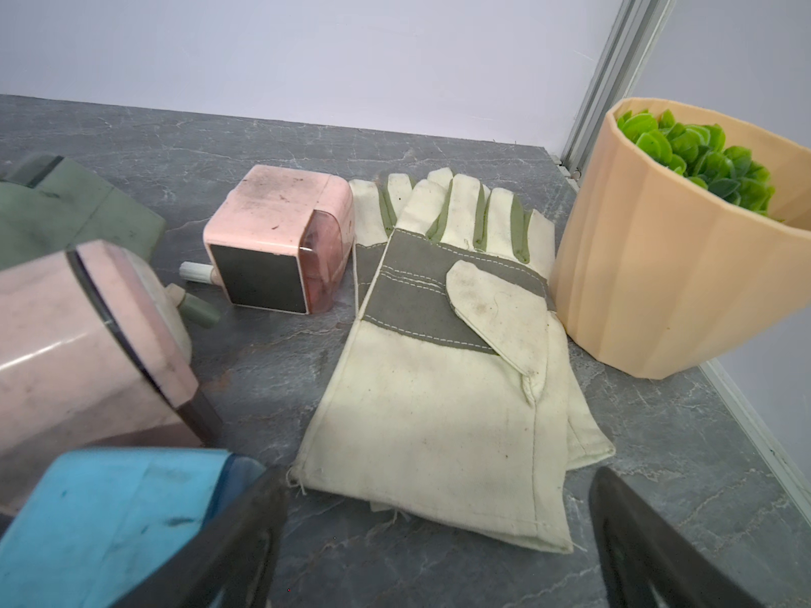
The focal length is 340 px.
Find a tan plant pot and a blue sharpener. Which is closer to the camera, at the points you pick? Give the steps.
Tan plant pot: at (708, 253), depth: about 15.0 cm
Blue sharpener: at (104, 516), depth: about 8.8 cm
Compare the depths: 8.8 < 15.0
Closer: blue sharpener
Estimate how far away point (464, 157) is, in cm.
39.0
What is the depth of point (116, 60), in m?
0.323
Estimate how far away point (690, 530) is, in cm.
16.2
